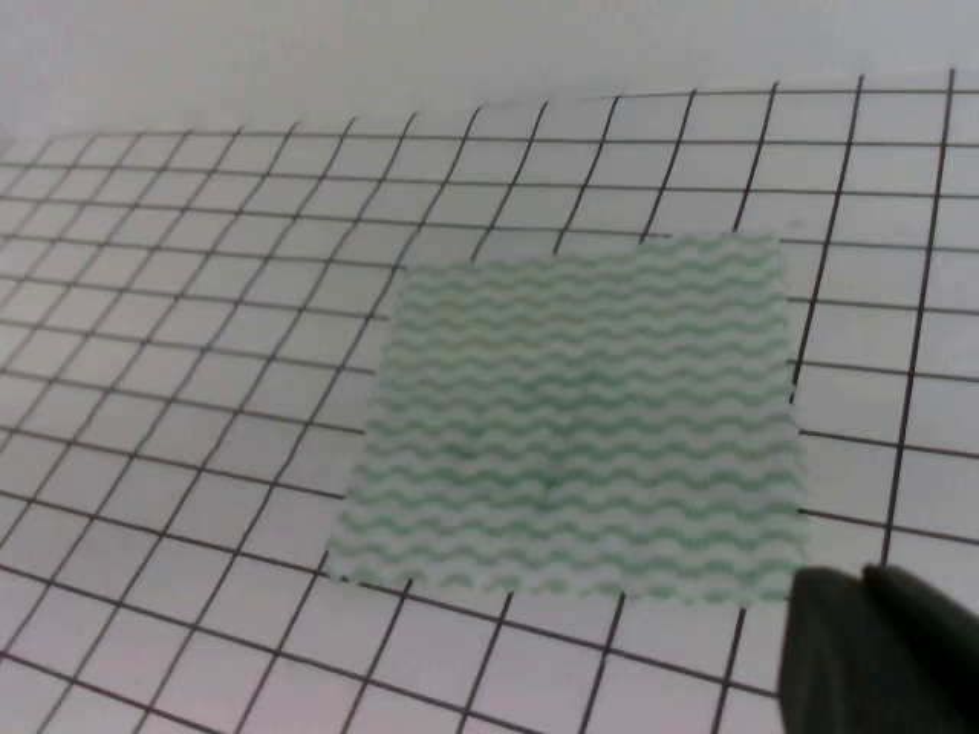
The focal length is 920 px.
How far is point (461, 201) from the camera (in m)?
0.572
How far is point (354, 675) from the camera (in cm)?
40.3
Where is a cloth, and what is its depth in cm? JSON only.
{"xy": [583, 431], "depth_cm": 44.7}
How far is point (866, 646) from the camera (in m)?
0.095
